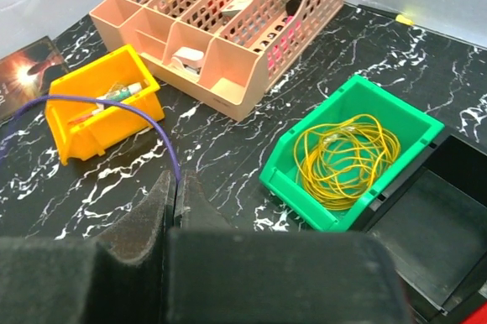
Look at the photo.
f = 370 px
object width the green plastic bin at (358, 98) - 12 cm
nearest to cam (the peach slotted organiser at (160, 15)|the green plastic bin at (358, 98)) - the green plastic bin
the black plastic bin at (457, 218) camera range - 42 cm
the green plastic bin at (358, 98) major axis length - 18 cm
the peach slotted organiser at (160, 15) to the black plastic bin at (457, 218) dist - 50 cm
